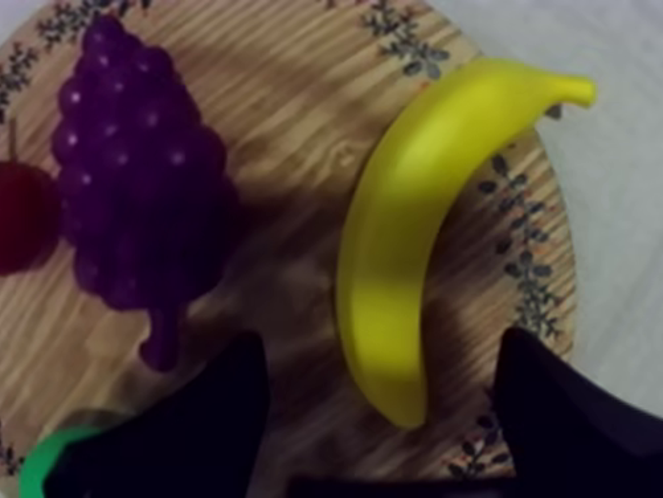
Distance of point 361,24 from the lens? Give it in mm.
Looks like 198 mm.
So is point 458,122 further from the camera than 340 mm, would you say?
no
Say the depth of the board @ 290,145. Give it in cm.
I'd say 21.0 cm.
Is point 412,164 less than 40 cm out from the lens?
yes
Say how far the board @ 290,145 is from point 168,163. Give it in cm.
Best guess: 5.7 cm.
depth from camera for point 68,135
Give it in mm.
Roughly 172 mm from the viewpoint.
